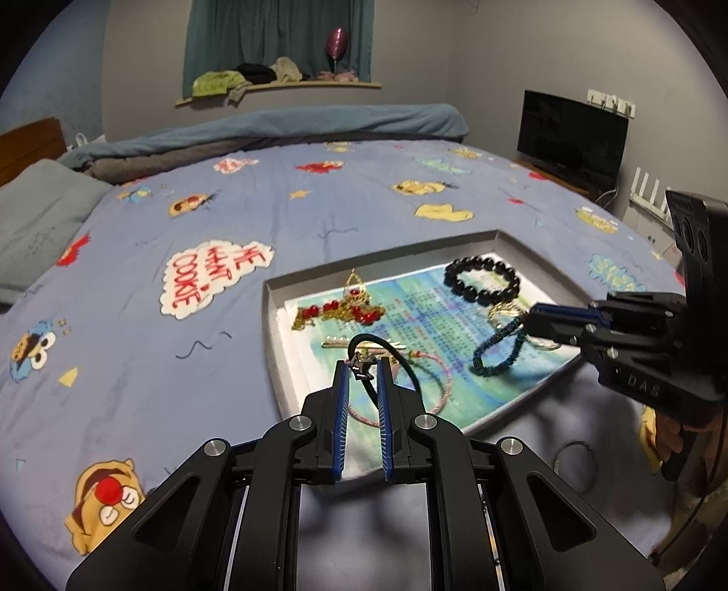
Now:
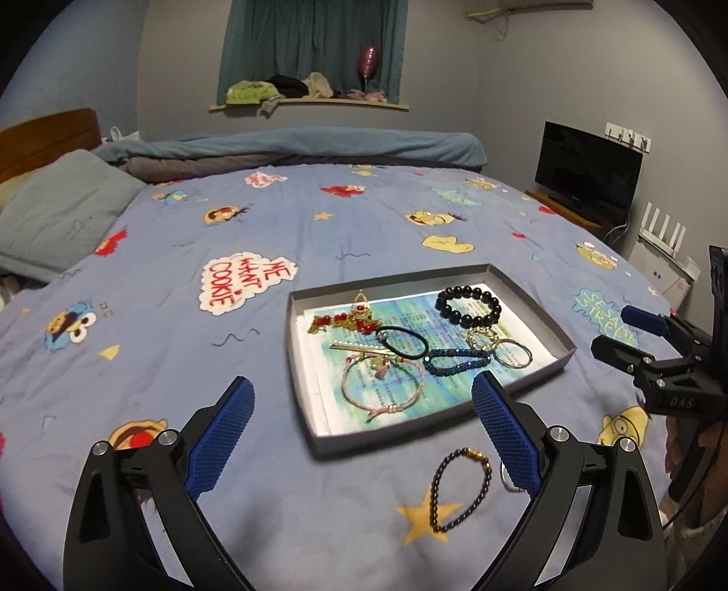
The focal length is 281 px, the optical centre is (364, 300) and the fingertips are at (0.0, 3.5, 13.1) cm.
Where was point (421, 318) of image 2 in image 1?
[429, 299]
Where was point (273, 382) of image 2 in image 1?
[254, 399]
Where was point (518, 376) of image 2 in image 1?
[556, 360]
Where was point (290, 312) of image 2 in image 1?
[268, 305]
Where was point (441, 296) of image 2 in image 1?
[449, 270]
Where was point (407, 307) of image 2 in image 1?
[411, 286]
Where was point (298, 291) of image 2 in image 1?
[276, 278]
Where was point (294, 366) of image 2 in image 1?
[277, 375]
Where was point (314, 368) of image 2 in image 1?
[304, 375]
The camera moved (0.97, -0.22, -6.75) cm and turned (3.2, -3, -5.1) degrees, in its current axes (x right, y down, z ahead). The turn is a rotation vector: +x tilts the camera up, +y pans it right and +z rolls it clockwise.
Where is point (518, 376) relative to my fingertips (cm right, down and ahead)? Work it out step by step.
In image 1: (556, 360)
Lens distortion: too large to triangulate
Depth by eye ≈ 26.4 cm
Right of the camera ≈ 16.8 cm
Down from the camera ≈ 8.3 cm
Offset = (right, down, depth) − fingertips = (16.8, 8.3, 26.4) − (0.0, 3.5, 13.1) = (16.8, 4.8, 13.3) cm
Between the fingers? no
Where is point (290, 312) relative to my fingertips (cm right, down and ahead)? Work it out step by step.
In image 1: (268, 305)
Lens distortion: small
Without the rotation = (268, 305) rotated by (-3.2, 3, 5.1) degrees = (283, 313)
Parallax in x = 283 − 290 = -7 px, too small to triangulate
Depth by eye ≈ 31.0 cm
Right of the camera = (x − centre x) × depth ÷ focal length = (290 − 364) × 31.0 ÷ 281 = -8.2 cm
Down from the camera = (y − centre y) × depth ÷ focal length = (312 − 300) × 31.0 ÷ 281 = 1.3 cm
Offset = (right, down, depth) − fingertips = (-8.2, 1.3, 31.0) − (0.0, 3.5, 13.1) = (-8.2, -2.2, 17.9) cm
Between the fingers? no
